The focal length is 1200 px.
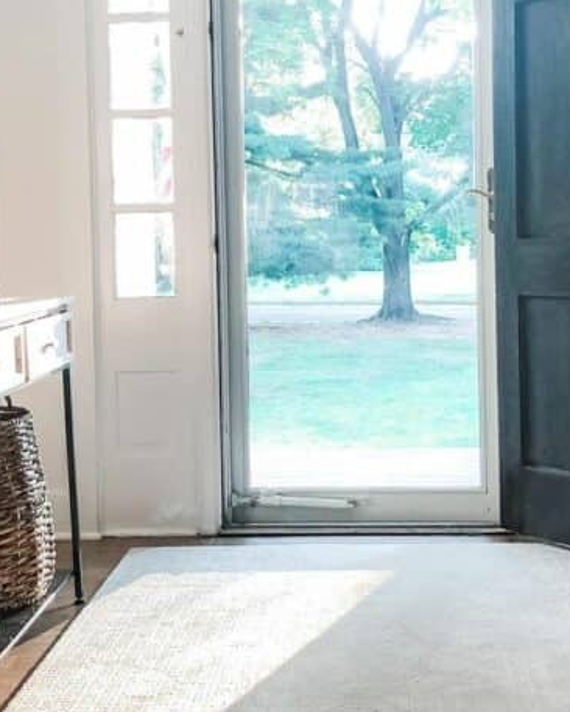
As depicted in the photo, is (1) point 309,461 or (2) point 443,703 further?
(1) point 309,461

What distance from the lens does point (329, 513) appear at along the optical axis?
426 centimetres

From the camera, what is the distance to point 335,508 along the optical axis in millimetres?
4252

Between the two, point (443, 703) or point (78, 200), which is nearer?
point (443, 703)

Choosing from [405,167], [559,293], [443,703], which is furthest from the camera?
[405,167]

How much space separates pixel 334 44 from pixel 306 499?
5.57ft

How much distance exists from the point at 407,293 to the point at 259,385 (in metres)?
0.67

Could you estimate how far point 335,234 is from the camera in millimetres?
4589

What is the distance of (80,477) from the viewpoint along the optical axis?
4.16 metres

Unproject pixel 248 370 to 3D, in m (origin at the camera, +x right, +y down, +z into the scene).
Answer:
(-0.13, 0.05, 4.29)

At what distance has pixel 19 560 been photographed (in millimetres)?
3121

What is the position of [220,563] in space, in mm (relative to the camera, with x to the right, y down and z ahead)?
(-199, 636, 3742)

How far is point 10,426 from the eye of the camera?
3.14m

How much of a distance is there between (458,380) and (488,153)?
968mm

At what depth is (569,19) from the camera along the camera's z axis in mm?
3650

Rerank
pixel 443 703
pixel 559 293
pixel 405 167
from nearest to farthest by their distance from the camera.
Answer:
pixel 443 703 < pixel 559 293 < pixel 405 167

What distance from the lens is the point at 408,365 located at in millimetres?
4722

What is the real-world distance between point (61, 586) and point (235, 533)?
36.9 inches

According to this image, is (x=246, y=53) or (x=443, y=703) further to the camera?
(x=246, y=53)

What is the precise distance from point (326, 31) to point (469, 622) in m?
2.35

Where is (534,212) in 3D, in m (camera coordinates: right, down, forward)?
(0.80, -0.46, 3.83)

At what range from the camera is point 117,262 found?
4.12 meters

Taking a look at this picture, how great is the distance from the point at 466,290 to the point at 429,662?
72.6 inches
